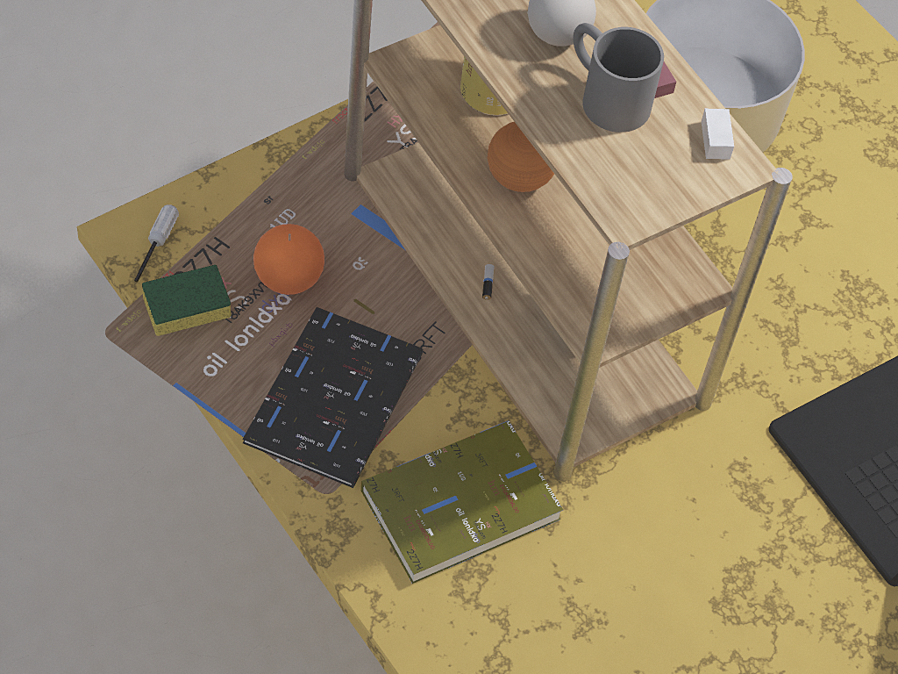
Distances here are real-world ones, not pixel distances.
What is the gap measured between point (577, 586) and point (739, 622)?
174 millimetres

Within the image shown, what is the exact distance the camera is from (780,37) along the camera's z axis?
245.2cm

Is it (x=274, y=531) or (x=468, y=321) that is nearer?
(x=468, y=321)

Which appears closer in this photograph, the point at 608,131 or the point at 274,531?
the point at 608,131

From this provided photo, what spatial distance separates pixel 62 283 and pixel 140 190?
0.208 metres

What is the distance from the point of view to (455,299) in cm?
228.3

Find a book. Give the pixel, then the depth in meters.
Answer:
(460, 501), 2.123 meters

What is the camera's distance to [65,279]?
9.883 ft

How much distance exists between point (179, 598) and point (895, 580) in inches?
41.44

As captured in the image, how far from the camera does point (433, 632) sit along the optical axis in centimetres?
206.0

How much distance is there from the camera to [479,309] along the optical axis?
7.475 ft

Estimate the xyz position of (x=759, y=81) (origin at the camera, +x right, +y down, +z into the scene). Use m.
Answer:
(0.390, -0.322, 2.510)

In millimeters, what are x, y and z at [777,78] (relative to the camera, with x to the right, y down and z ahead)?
(410, -322, 2488)

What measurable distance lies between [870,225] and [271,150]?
28.59 inches

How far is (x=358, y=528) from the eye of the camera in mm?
2120

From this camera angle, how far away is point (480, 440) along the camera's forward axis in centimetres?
216.7

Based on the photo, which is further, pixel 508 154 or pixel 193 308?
pixel 193 308

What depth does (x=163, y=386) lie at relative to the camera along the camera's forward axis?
2.921m
